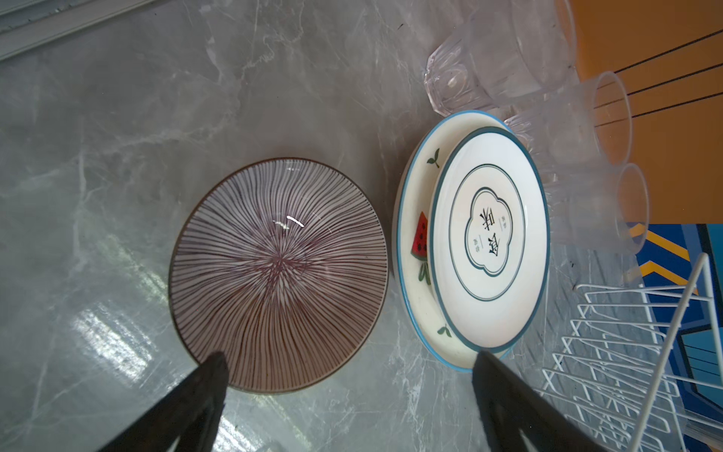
> Can you tell how far the glossy desk located at (113, 340) is from the camera?
Options: 0.241 m | 0.143 m
0.143 m
> the spot at pixel (508, 41) or the spot at pixel (384, 436) nearer to camera
Options: the spot at pixel (384, 436) | the spot at pixel (508, 41)
the spot at pixel (508, 41)
> How far back from the lens is the spot at pixel (646, 63)?
Options: 0.233 m | 0.358 m
0.358 m
> Estimate how far from the lens the spot at pixel (63, 384) is.
Options: 0.283 m | 0.030 m | 0.064 m | 0.134 m
0.134 m
> the spot at pixel (148, 116) further from lens than the spot at pixel (312, 411)
Options: Yes | No
No
> Depth of the spot at pixel (313, 118) from the viewer?
Options: 0.392 m | 0.197 m | 0.099 m
0.197 m
